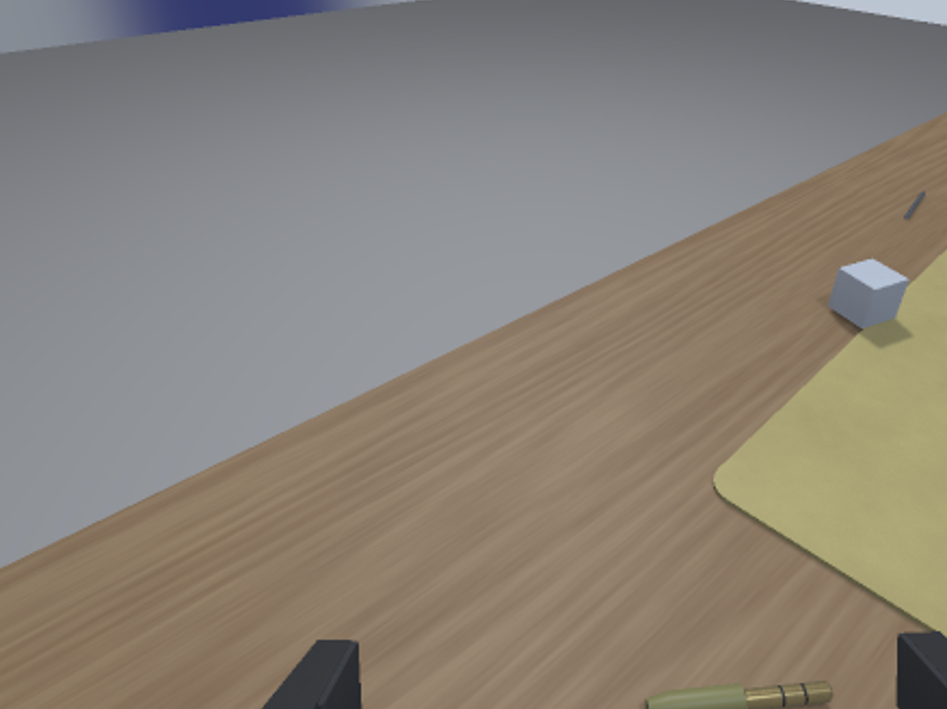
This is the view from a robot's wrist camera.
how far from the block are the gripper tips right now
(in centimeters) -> 32.7
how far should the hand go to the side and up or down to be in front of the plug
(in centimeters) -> 4.1 to the right and 6.4 down
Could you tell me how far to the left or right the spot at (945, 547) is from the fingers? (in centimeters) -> 14.3 to the right
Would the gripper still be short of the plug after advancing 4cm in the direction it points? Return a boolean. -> True
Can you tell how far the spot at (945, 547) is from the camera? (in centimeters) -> 28.0
